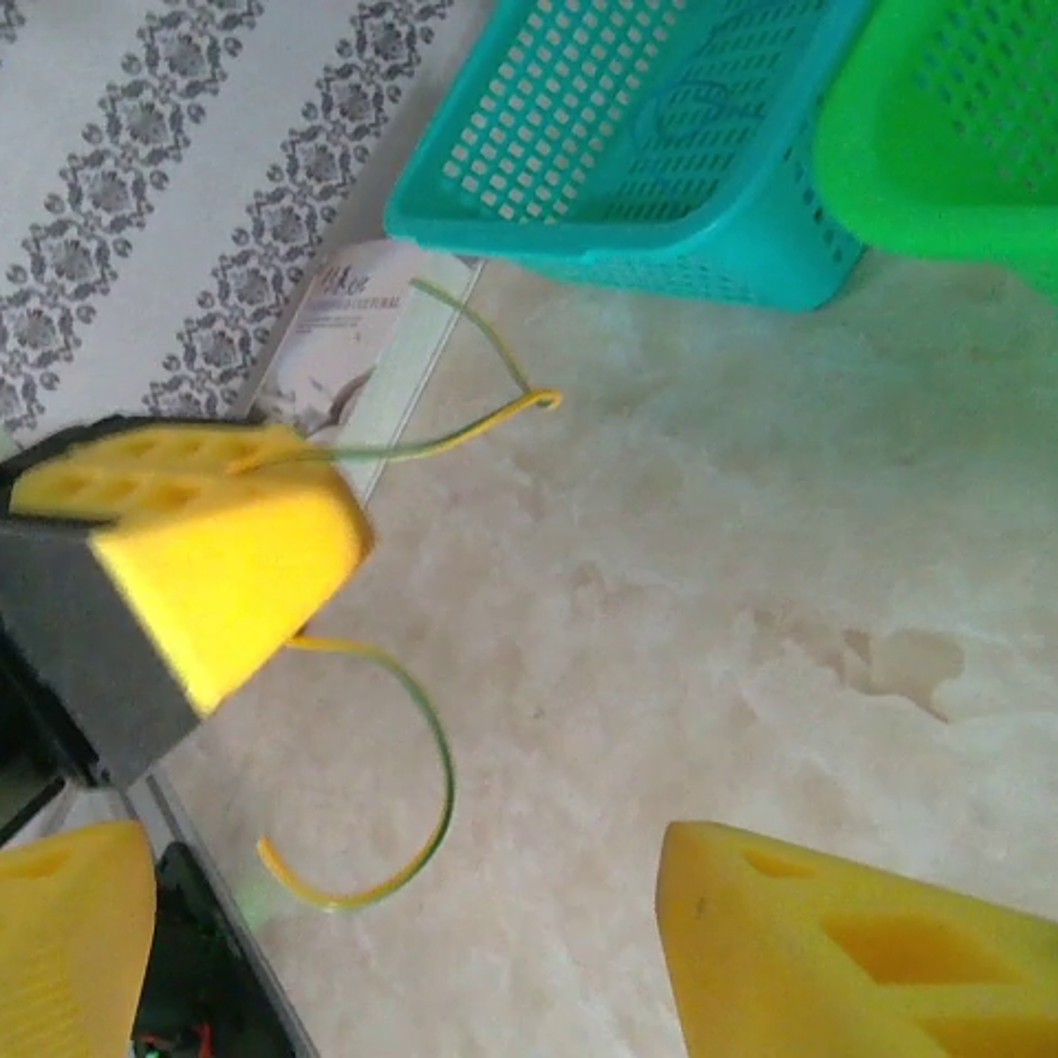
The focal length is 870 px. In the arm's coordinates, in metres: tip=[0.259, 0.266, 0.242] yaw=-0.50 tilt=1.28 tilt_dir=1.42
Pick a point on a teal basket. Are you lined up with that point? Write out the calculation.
Teal basket: at (644, 232)
Going straight down, the gripper lands: right of the picture
Error right in the picture ≈ 0.000 m
Error up in the picture ≈ 0.246 m
Picture right, in the arm's axes = (cos(yaw), sin(yaw)) = (cos(-0.50), sin(-0.50)) = (0.878, -0.479)
Picture up, in the arm's axes = (-sin(yaw), cos(yaw)) = (0.479, 0.878)
Move = error right × picture right + error up × picture up = 0.000 × (0.878, -0.479) + 0.246 × (0.479, 0.878) = (0.118, 0.216) m
Target = tip + move = (0.259, 0.266) + (0.118, 0.216) = (0.377, 0.482) m
Length of the move = √(0.118² + 0.216²) = 0.246 m
Lined up (within 0.02 m)? 0.246 ≥ 0.02, so no
